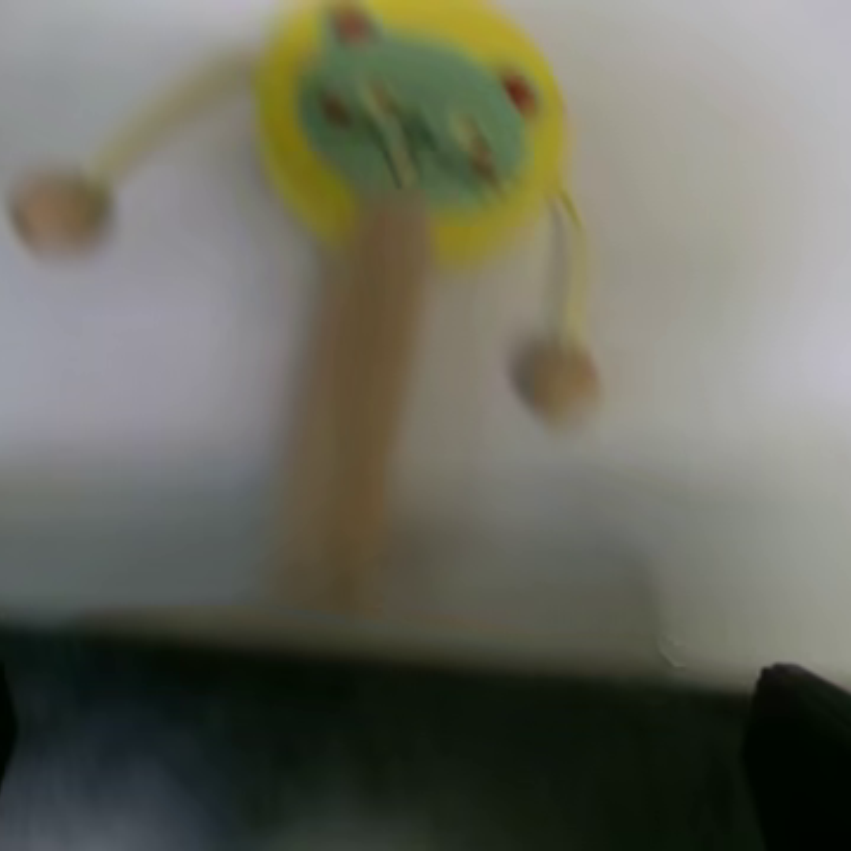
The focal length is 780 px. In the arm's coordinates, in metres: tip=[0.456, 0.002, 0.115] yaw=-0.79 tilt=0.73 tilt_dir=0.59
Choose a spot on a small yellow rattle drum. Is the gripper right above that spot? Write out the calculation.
Small yellow rattle drum: at (412, 117)
Going straight down, the gripper lands at: (357, 657)
Error right in the image ≈ 0.005 m
Error up in the image ≈ 0.089 m
Image right, in the arm's axes = (cos(yaw), sin(yaw)) = (cos(-0.79), sin(-0.79)) = (0.704, -0.710)
Image up, in the arm's axes = (-sin(yaw), cos(yaw)) = (0.710, 0.704)
Move = error right * image right + error up * image up = 0.005 * (0.704, -0.710) + 0.089 * (0.710, 0.704) = (0.067, 0.059) m
New position = tip + move = (0.456, 0.002) + (0.067, 0.059) = (0.523, 0.061) m
Distance to move = sqrt(0.067^2 + 0.059^2) = 0.089 m
Lined up (within 0.02 m)? 0.089 >= 0.02, so no
